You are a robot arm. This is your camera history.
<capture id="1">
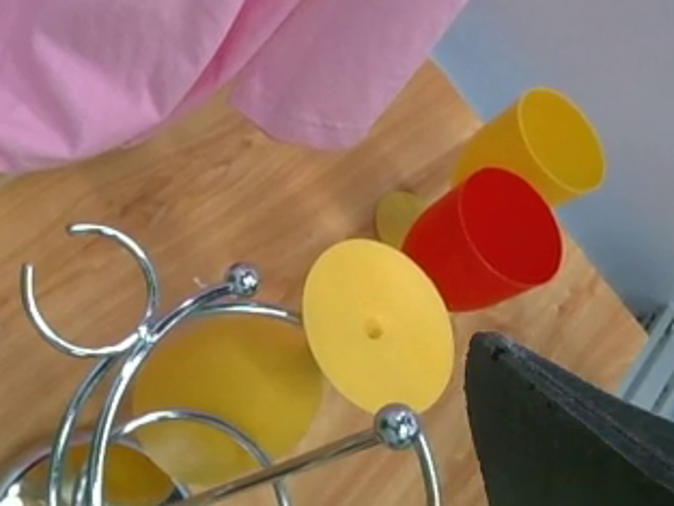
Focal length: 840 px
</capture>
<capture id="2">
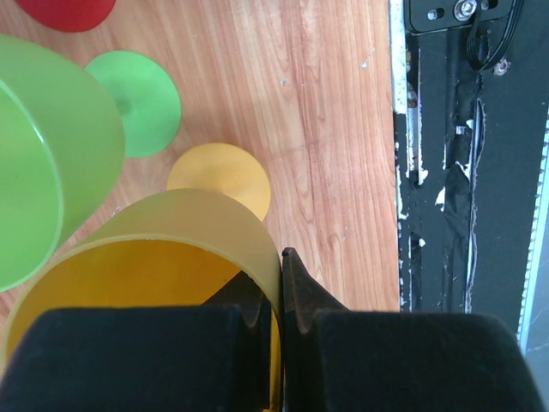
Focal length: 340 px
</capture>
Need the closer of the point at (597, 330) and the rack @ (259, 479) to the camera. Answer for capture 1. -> The rack @ (259, 479).
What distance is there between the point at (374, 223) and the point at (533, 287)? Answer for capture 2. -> 7 inches.
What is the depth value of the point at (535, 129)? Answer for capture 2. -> 10 inches.
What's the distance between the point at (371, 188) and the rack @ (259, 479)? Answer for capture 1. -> 18 inches.
